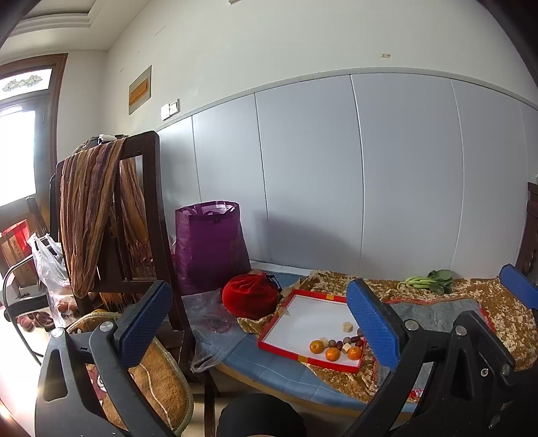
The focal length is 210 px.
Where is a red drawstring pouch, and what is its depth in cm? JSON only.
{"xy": [251, 296], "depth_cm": 56.6}
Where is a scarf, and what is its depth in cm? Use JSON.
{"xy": [101, 215], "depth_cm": 39.3}
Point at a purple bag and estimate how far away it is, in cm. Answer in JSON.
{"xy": [210, 245], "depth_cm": 61.5}
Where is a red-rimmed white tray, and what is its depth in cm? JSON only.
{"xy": [313, 318], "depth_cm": 54.8}
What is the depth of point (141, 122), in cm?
120.0
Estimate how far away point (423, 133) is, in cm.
46.7
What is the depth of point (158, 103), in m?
1.06
